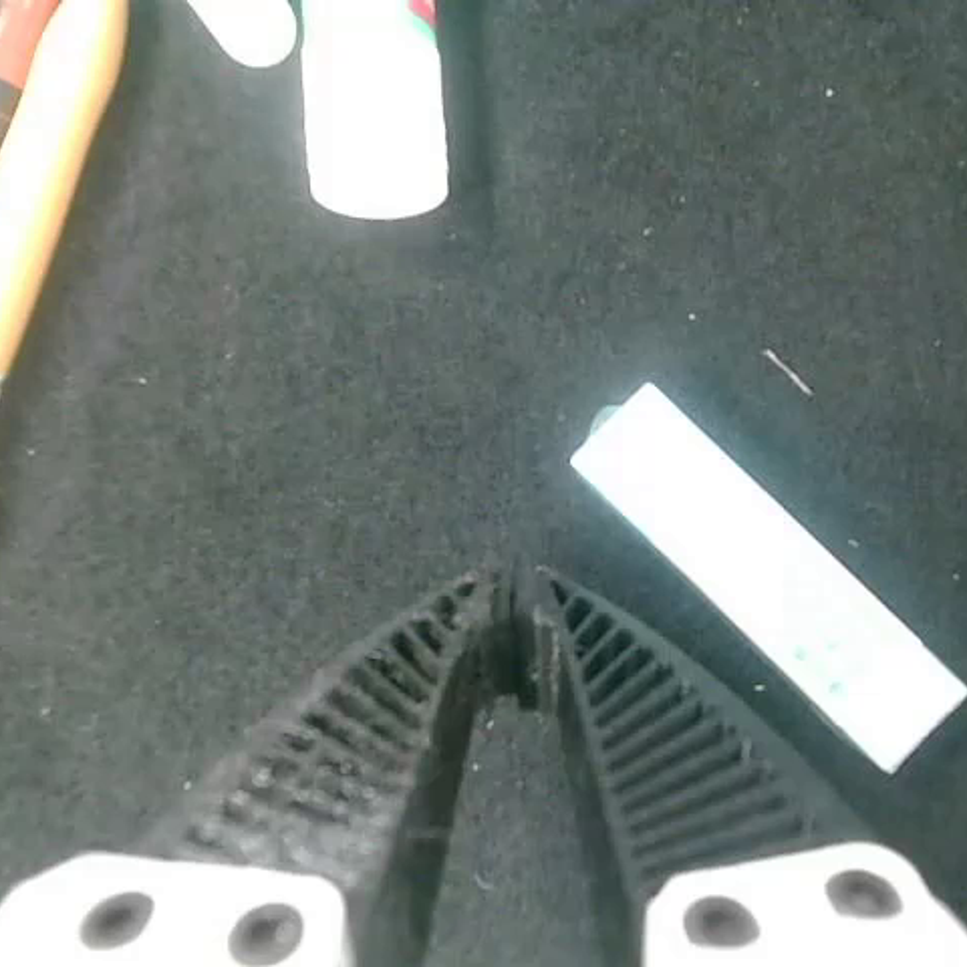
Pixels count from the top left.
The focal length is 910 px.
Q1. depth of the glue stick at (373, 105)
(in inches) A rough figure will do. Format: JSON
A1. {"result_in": 5}

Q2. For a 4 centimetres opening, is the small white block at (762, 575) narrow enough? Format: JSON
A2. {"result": true}

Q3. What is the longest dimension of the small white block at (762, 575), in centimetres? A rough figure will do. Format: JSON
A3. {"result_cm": 6}

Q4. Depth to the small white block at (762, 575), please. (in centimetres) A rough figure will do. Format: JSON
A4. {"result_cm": 12}

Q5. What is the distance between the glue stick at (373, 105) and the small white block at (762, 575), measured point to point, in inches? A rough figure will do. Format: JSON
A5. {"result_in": 3}

